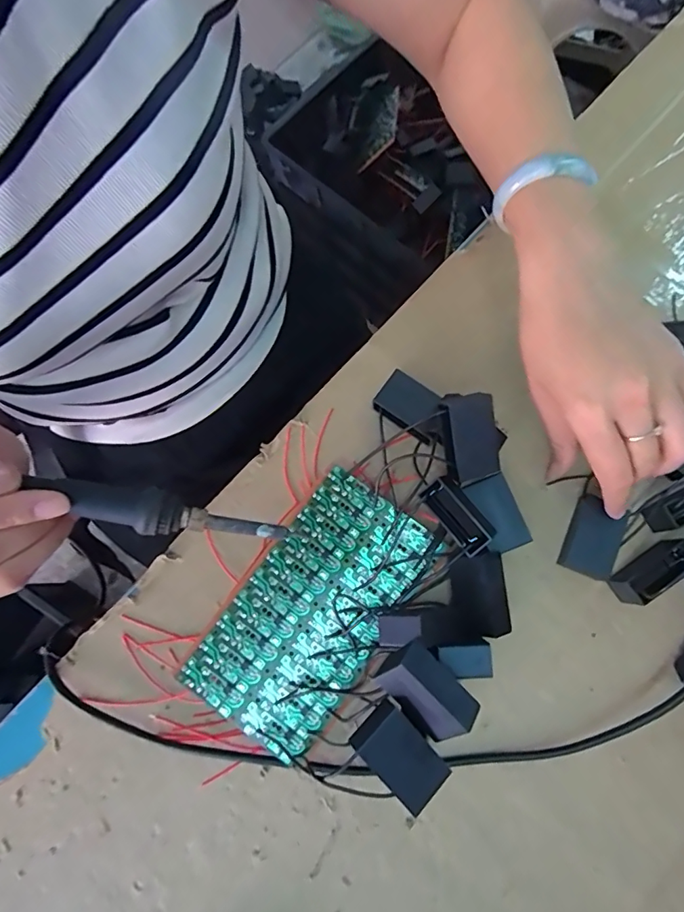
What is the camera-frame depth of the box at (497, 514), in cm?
30.9
